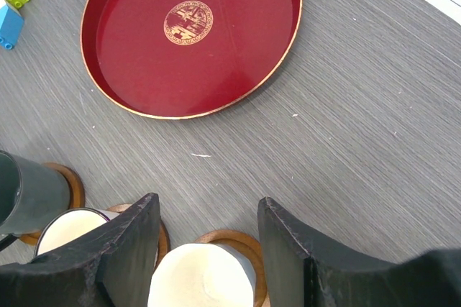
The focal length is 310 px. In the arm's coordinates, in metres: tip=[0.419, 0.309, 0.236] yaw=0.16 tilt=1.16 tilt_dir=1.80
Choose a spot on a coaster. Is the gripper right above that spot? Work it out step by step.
Coaster: at (242, 241)
Where the gripper would land: (242, 231)
Offset right in the image ≈ -0.001 m
Offset up in the image ≈ -0.011 m
Image right, in the arm's axes = (cos(yaw), sin(yaw)) = (cos(0.16), sin(0.16)) = (0.987, 0.159)
Image up, in the arm's axes = (-sin(yaw), cos(yaw)) = (-0.159, 0.987)
Move = offset right × image right + offset up × image up = -0.001 × (0.987, 0.159) + (-0.011) × (-0.159, 0.987) = (0.001, -0.011) m
New position = tip + move = (0.419, 0.309) + (0.001, -0.011) = (0.420, 0.298) m
Distance to move = √(0.001² + (-0.011)²) = 0.011 m
Lined up (within 0.02 m)? 0.011 < 0.02, so yes
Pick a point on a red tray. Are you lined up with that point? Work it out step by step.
Red tray: at (185, 46)
Where the gripper would land: (242, 231)
Offset right in the image ≈ -0.069 m
Offset up in the image ≈ 0.247 m
Image right, in the arm's axes = (cos(yaw), sin(yaw)) = (cos(0.16), sin(0.16)) = (0.987, 0.159)
Image up, in the arm's axes = (-sin(yaw), cos(yaw)) = (-0.159, 0.987)
Move = offset right × image right + offset up × image up = -0.069 × (0.987, 0.159) + 0.247 × (-0.159, 0.987) = (-0.107, 0.233) m
New position = tip + move = (0.419, 0.309) + (-0.107, 0.233) = (0.312, 0.542) m
Distance to move = √((-0.107)² + 0.233²) = 0.256 m
Lined up (within 0.02 m)? 0.256 ≥ 0.02, so no
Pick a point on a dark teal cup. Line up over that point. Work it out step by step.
Dark teal cup: at (8, 193)
Where the gripper would land: (242, 231)
Offset right in the image ≈ -0.285 m
Offset up in the image ≈ 0.049 m
Image right, in the arm's axes = (cos(yaw), sin(yaw)) = (cos(0.16), sin(0.16)) = (0.987, 0.159)
Image up, in the arm's axes = (-sin(yaw), cos(yaw)) = (-0.159, 0.987)
Move = offset right × image right + offset up × image up = -0.285 × (0.987, 0.159) + 0.049 × (-0.159, 0.987) = (-0.289, 0.003) m
New position = tip + move = (0.419, 0.309) + (-0.289, 0.003) = (0.130, 0.312) m
Distance to move = √((-0.289)² + 0.003²) = 0.289 m
Lined up before the move (within 0.02 m)? 0.289 ≥ 0.02, so no
